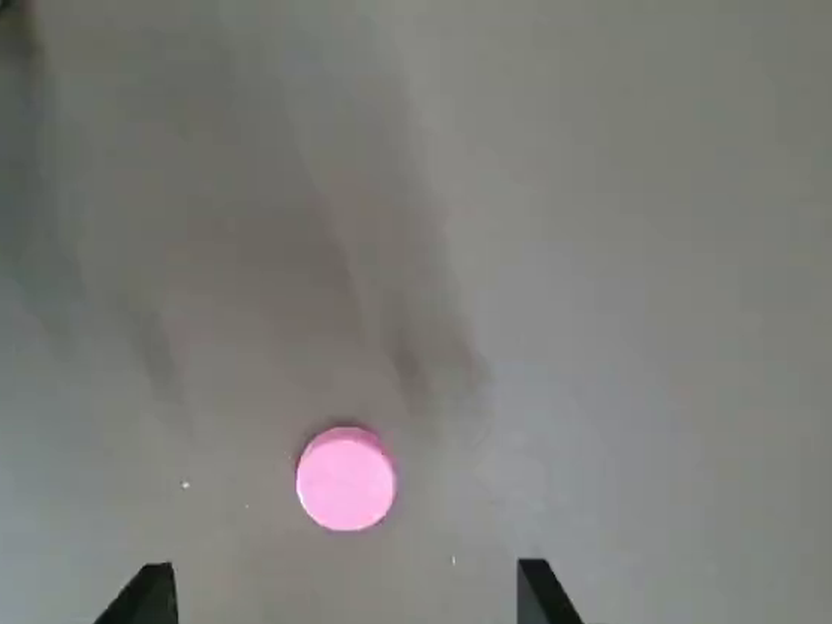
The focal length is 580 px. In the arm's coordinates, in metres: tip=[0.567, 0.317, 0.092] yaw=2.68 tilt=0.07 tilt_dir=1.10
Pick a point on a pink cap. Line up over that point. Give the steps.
Pink cap: pixel (346, 481)
Spot straight below the gripper: (362, 471)
Error right in the image ≈ -0.007 m
Error up in the image ≈ -0.004 m
Image right, in the arm's axes = (cos(yaw), sin(yaw)) = (cos(2.68), sin(2.68)) = (-0.895, 0.445)
Image up, in the arm's axes = (-sin(yaw), cos(yaw)) = (-0.445, -0.895)
Move = error right × image right + error up × image up = -0.007 × (-0.895, 0.445) + (-0.004) × (-0.445, -0.895) = (0.008, 0.000) m
Target = tip + move = (0.567, 0.317) + (0.008, 0.000) = (0.575, 0.317) m
Length of the move = √(0.008² + 0.000²) = 0.008 m
Already lined up (within 0.02 m)? 0.008 < 0.02, so yes
